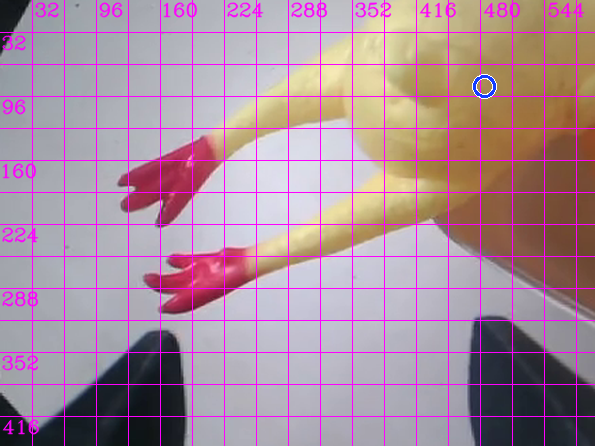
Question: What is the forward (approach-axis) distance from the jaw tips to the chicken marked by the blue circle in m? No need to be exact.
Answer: around 0.13 m

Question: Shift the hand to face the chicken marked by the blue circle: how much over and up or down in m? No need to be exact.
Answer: 0.06 m to the right, 0.03 m up

